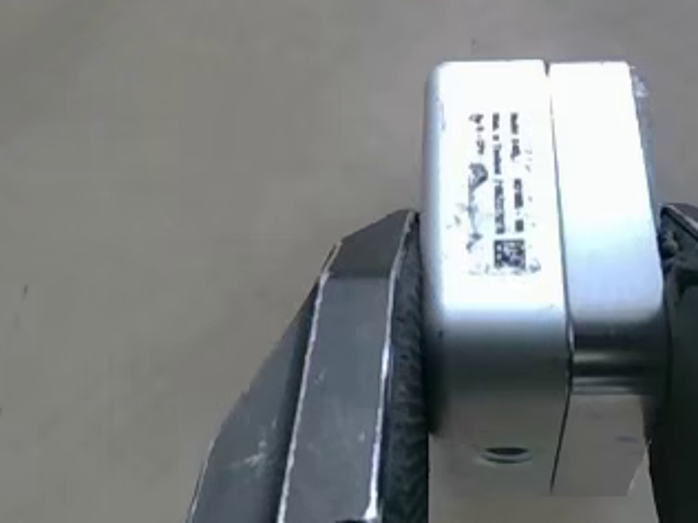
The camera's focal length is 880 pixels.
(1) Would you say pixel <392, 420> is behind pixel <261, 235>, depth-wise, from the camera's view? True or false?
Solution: false
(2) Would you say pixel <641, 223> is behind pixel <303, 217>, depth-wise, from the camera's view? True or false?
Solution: false
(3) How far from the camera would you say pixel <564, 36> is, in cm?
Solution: 14.0 centimeters
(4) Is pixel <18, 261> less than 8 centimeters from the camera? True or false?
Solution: false
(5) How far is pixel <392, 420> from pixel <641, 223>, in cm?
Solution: 3.4 centimeters
